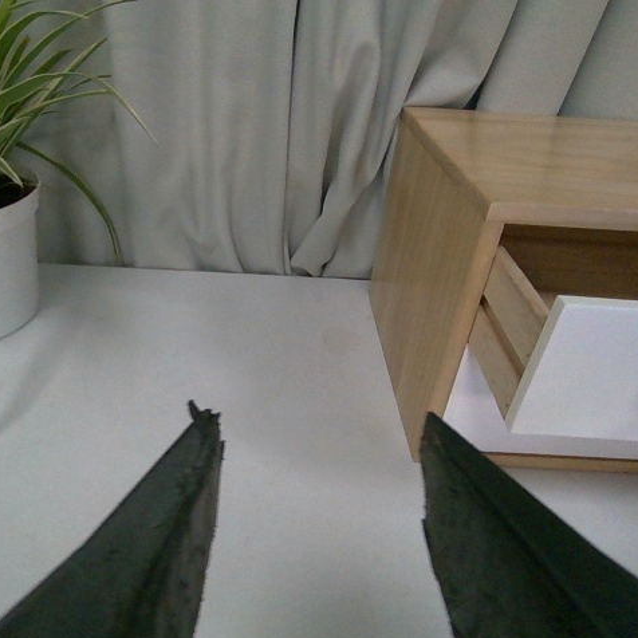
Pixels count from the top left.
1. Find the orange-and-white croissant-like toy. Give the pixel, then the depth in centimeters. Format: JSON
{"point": null, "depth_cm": null}
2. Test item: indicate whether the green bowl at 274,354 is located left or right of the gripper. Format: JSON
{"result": null}
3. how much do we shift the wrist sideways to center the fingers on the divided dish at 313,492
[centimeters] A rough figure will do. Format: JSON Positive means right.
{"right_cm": null}
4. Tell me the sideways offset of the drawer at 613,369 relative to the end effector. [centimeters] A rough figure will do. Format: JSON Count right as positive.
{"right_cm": 15}
